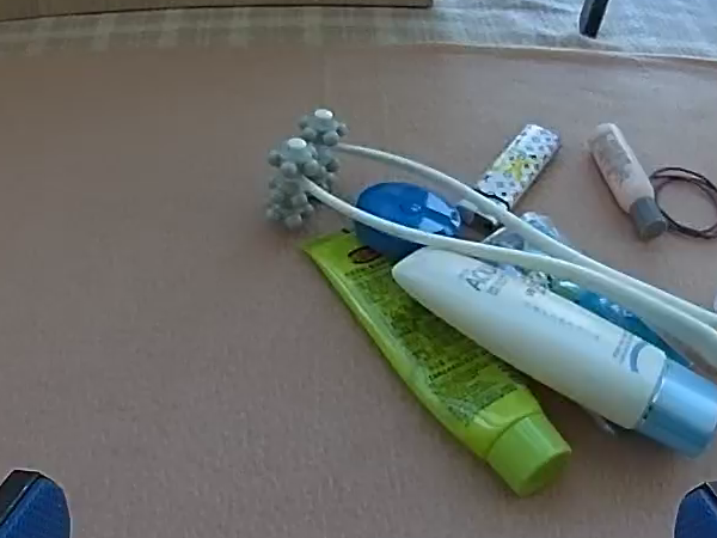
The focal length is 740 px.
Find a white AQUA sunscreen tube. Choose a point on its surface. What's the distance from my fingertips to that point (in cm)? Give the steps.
Where the fingertips would meet: pixel (371, 454), depth ≈ 13.1 cm
White AQUA sunscreen tube: pixel (519, 317), depth ≈ 28.3 cm
Forward = object depth − fingertip depth = 28.3 − 13.1 = 15.2 cm
Right of the fingertips ≈ 5.7 cm
Down from the fingertips ≈ -1.3 cm
Distance = √(forward² + right² + down²) = √(15.2² + 5.7² + (-1.3)²) = 16.3 cm
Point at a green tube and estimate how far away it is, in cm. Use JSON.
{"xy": [478, 398], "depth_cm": 27.8}
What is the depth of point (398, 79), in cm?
43.8
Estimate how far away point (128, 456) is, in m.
0.275
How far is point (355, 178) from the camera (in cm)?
38.0
